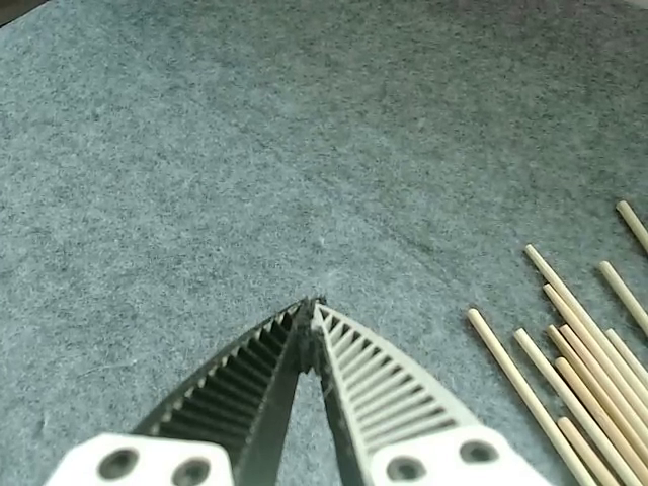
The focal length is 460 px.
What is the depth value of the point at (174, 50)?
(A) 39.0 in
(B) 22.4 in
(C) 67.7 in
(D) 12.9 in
(D)
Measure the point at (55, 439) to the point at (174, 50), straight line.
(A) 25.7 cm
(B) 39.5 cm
(A)
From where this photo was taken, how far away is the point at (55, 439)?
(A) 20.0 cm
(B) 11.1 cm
(A)
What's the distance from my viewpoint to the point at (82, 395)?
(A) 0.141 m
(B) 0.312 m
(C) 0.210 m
(C)
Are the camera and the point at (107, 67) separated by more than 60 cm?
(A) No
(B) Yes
(A)
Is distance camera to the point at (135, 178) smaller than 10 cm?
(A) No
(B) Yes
(A)
